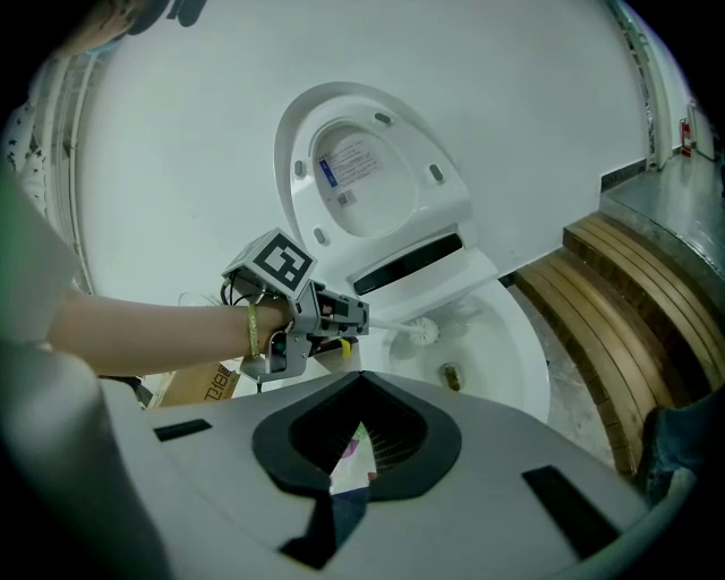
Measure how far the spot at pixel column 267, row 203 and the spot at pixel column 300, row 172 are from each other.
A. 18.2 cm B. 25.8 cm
B
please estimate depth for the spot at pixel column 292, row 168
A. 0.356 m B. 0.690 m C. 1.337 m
A
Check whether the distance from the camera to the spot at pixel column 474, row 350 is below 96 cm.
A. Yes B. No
A
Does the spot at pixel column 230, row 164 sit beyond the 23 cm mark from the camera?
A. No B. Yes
B
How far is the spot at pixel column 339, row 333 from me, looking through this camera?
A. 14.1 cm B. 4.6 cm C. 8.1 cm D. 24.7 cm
D
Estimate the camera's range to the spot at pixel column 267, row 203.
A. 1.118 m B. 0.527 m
B
